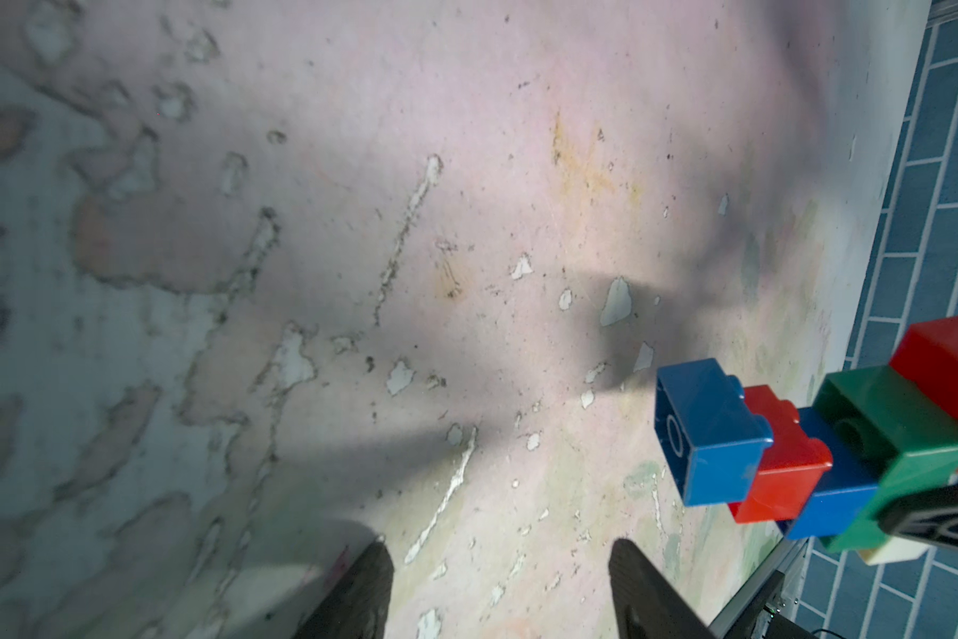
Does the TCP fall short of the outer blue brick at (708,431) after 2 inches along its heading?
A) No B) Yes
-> A) No
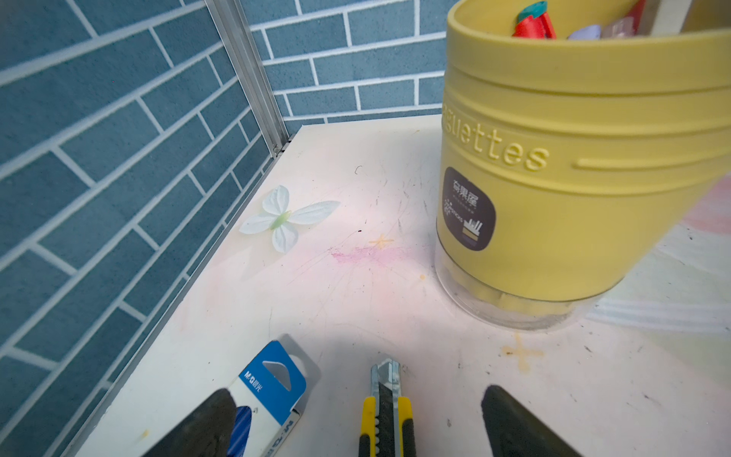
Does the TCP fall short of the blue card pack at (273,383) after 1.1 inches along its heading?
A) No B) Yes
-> B) Yes
